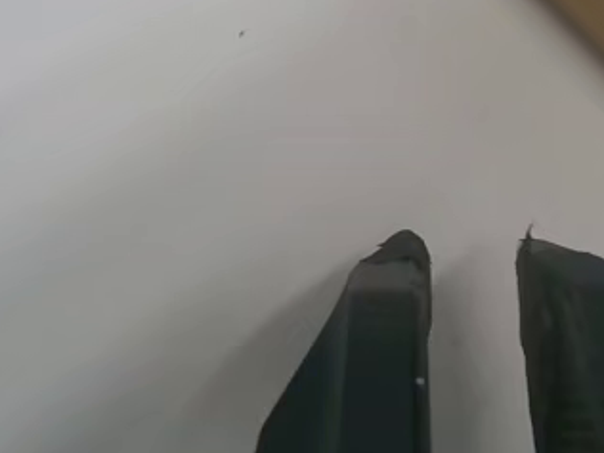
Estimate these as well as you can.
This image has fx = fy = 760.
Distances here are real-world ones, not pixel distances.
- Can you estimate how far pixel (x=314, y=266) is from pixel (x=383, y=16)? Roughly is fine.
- Roughly 46 millimetres.
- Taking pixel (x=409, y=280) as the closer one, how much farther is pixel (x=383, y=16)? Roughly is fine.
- Roughly 45 millimetres.
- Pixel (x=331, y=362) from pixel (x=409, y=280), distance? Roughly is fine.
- Roughly 14 millimetres.
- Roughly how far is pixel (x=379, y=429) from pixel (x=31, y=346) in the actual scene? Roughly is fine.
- Roughly 53 millimetres.
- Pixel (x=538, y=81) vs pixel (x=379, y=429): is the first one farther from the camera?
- Yes.
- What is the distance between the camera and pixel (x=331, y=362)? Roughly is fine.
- Roughly 70 millimetres.
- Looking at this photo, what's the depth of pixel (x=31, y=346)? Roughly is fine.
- Roughly 98 millimetres.
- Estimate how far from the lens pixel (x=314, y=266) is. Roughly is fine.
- Roughly 104 millimetres.
